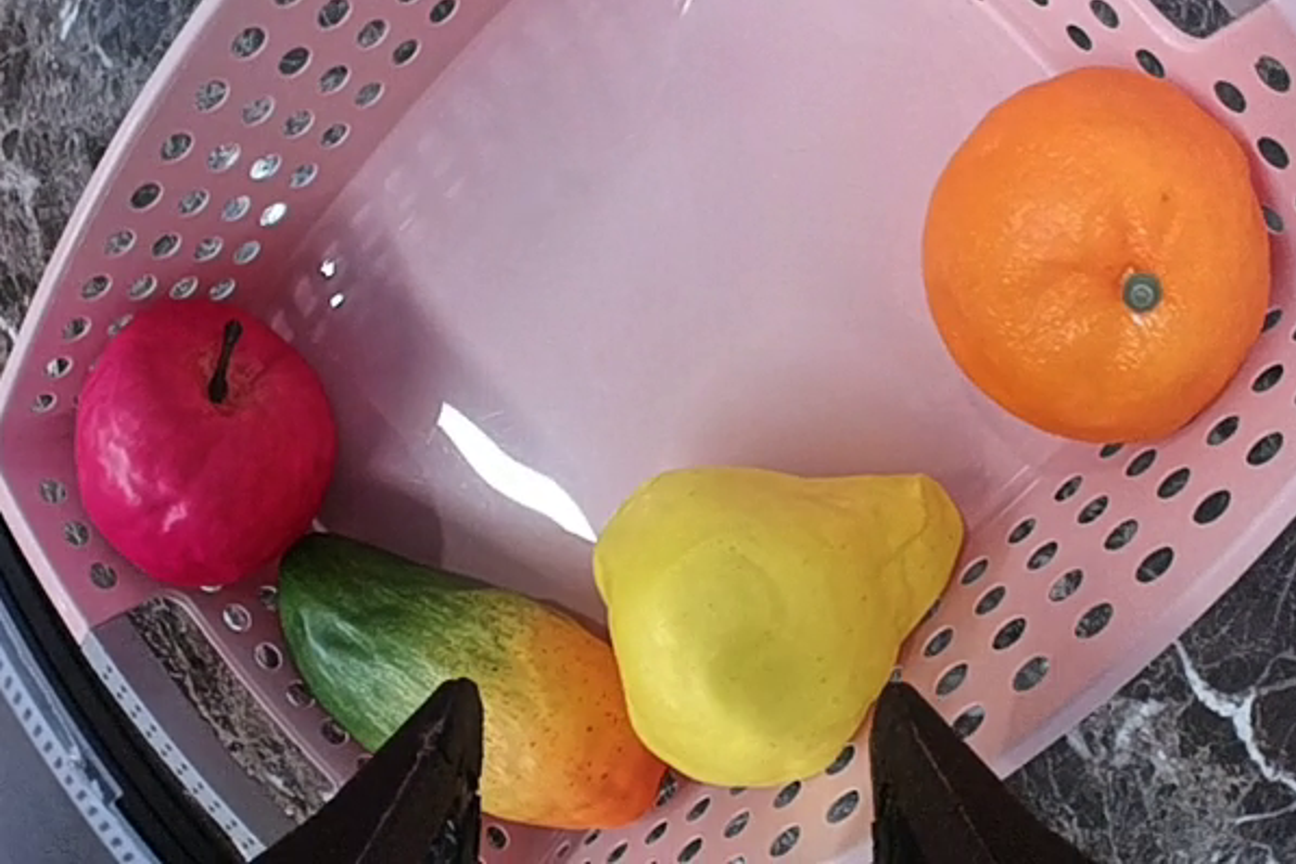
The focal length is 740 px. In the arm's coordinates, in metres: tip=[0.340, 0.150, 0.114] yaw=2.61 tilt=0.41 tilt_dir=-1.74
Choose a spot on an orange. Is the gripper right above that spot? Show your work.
Orange: pixel (1097, 257)
Where the gripper would land: (706, 623)
Offset right in the image ≈ 0.066 m
Offset up in the image ≈ 0.065 m
Image right, in the arm's axes = (cos(yaw), sin(yaw)) = (cos(2.61), sin(2.61)) = (-0.862, 0.507)
Image up, in the arm's axes = (-sin(yaw), cos(yaw)) = (-0.507, -0.862)
Move = offset right × image right + offset up × image up = 0.066 × (-0.862, 0.507) + 0.065 × (-0.507, -0.862) = (-0.090, -0.023) m
New position = tip + move = (0.340, 0.150) + (-0.090, -0.023) = (0.250, 0.127) m
Distance to move = √((-0.090)² + (-0.023)²) = 0.093 m
Lined up (within 0.02 m)? 0.093 ≥ 0.02, so no
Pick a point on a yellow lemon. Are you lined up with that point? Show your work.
Yellow lemon: pixel (773, 615)
Where the gripper would land: (706, 623)
Offset right in the image ≈ 0.011 m
Offset up in the image ≈ 0.001 m
Image right, in the arm's axes = (cos(yaw), sin(yaw)) = (cos(2.61), sin(2.61)) = (-0.862, 0.507)
Image up, in the arm's axes = (-sin(yaw), cos(yaw)) = (-0.507, -0.862)
Move = offset right × image right + offset up × image up = 0.011 × (-0.862, 0.507) + 0.001 × (-0.507, -0.862) = (-0.010, 0.005) m
New position = tip + move = (0.340, 0.150) + (-0.010, 0.005) = (0.330, 0.155) m
Distance to move = √((-0.010)² + 0.005²) = 0.011 m
Lined up (within 0.02 m)? 0.011 < 0.02, so yes
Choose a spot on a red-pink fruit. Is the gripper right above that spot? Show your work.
Red-pink fruit: pixel (200, 441)
Where the gripper would land: (706, 623)
Offset right in the image ≈ -0.119 m
Offset up in the image ≈ 0.026 m
Image right, in the arm's axes = (cos(yaw), sin(yaw)) = (cos(2.61), sin(2.61)) = (-0.862, 0.507)
Image up, in the arm's axes = (-sin(yaw), cos(yaw)) = (-0.507, -0.862)
Move = offset right × image right + offset up × image up = -0.119 × (-0.862, 0.507) + 0.026 × (-0.507, -0.862) = (0.089, -0.083) m
New position = tip + move = (0.340, 0.150) + (0.089, -0.083) = (0.429, 0.067) m
Distance to move = √(0.089² + (-0.083)²) = 0.122 m
Lined up (within 0.02 m)? 0.122 ≥ 0.02, so no
